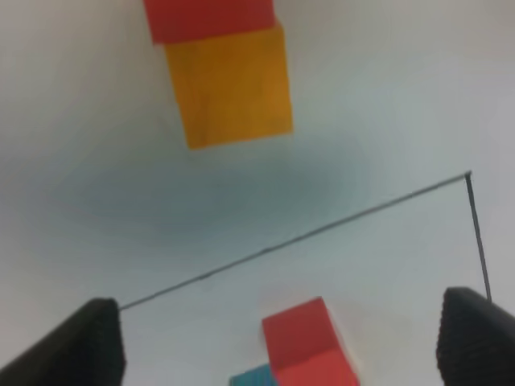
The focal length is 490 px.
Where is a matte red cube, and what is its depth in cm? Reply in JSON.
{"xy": [175, 20], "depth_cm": 15.2}
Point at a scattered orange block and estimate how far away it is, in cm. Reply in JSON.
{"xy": [229, 80], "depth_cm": 16.5}
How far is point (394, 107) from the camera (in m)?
0.220
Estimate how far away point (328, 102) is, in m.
0.215
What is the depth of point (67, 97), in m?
0.200
